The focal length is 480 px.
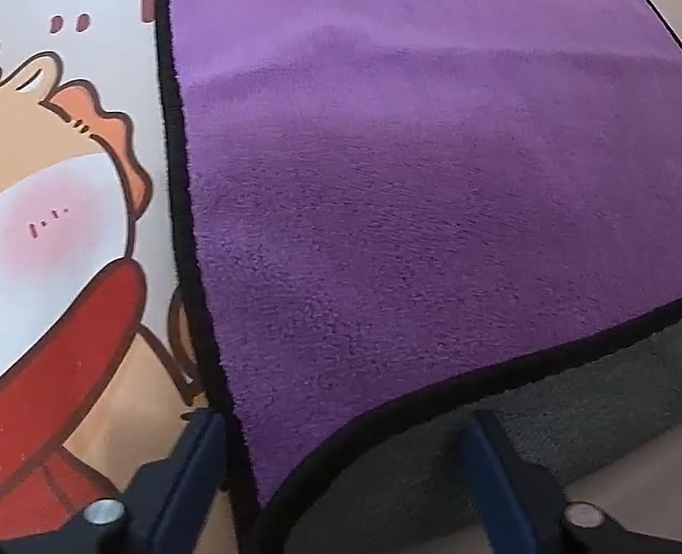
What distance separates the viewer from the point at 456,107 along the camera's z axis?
6.72 inches

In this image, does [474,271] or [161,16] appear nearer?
[474,271]

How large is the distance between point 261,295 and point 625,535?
0.11 meters

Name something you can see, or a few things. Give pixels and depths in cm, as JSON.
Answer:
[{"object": "towel", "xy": [420, 143], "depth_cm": 16.3}]

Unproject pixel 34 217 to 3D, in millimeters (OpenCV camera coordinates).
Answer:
(-106, -22, 142)

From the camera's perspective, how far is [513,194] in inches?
6.34

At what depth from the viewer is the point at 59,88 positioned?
16.1 cm

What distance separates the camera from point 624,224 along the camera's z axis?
16.5cm

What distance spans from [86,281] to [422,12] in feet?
0.57

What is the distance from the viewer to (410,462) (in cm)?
11.2

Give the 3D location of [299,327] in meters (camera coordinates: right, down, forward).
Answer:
(-0.012, 0.014, 0.136)

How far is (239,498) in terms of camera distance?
119mm

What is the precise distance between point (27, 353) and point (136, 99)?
0.10 metres

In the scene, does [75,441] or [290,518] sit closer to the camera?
[290,518]

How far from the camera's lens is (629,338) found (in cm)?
13.7

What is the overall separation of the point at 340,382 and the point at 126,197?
92 mm

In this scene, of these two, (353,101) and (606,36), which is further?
(606,36)

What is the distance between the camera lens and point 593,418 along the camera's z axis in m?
0.13
